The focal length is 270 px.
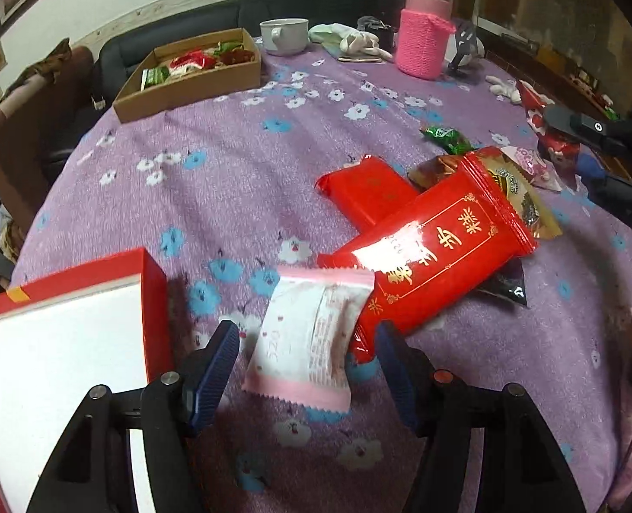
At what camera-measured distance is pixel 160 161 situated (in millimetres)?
199

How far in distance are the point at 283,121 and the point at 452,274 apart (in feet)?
0.663

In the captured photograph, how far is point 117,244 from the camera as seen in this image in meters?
0.154

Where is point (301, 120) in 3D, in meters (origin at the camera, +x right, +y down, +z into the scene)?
(-0.013, -0.129, 0.230)

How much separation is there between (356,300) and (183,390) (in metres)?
0.080

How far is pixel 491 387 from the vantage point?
112 millimetres

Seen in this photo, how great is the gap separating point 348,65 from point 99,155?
35.3 centimetres

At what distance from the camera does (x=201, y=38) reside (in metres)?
0.371

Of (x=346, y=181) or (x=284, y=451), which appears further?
(x=346, y=181)

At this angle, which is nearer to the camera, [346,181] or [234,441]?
[234,441]

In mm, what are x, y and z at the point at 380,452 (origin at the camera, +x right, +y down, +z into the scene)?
(31, 92, 98)

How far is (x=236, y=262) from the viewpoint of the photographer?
0.495 feet

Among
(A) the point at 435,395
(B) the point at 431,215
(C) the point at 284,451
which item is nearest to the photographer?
(A) the point at 435,395

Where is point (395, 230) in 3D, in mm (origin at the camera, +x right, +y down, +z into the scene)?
(39, -12, 126)

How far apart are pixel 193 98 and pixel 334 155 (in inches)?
8.20

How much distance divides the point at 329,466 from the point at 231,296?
10.2cm

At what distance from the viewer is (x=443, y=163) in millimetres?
147

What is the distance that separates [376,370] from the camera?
0.121m

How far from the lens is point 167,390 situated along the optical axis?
6.4 centimetres

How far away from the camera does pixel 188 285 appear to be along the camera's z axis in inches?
5.51

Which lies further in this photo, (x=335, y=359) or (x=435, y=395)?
(x=335, y=359)

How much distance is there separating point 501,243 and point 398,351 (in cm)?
7.6

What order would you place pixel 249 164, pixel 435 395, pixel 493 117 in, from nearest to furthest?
1. pixel 435 395
2. pixel 249 164
3. pixel 493 117
